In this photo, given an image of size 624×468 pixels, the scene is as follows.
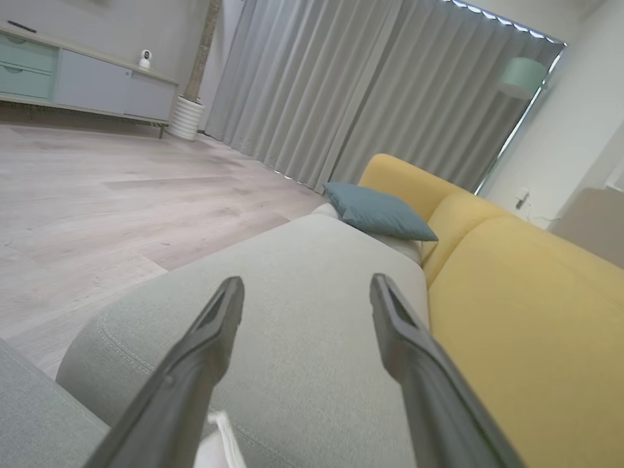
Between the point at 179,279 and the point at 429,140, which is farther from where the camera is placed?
the point at 429,140

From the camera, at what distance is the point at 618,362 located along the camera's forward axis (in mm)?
323

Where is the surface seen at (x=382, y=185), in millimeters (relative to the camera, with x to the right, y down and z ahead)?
(546, -373, 2548)

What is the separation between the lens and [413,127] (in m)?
3.246

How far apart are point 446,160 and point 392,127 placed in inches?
24.55

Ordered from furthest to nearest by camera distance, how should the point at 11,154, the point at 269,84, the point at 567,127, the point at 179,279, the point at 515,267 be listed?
the point at 269,84, the point at 567,127, the point at 11,154, the point at 515,267, the point at 179,279

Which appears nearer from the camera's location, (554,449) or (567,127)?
(554,449)

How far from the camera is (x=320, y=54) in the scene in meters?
3.363

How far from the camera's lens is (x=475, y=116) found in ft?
10.077

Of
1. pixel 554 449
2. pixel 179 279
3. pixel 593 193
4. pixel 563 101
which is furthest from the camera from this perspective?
pixel 563 101

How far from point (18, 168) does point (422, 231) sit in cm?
181.9

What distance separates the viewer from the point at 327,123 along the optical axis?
11.328ft

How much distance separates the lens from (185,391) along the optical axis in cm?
6.7

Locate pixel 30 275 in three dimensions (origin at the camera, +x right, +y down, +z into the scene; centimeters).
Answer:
(-79.7, 11.7, 85.7)

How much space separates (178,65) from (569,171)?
3.182m

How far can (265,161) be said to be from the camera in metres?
3.724

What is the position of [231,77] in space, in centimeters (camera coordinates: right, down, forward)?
(-90.0, -174.2, 367.9)

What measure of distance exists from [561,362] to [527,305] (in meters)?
0.174

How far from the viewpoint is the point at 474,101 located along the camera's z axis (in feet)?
10.036

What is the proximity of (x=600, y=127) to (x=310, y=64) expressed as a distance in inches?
106.66

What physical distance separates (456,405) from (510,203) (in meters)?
2.255

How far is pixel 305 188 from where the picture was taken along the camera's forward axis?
3501 mm

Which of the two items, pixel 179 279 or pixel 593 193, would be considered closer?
pixel 179 279
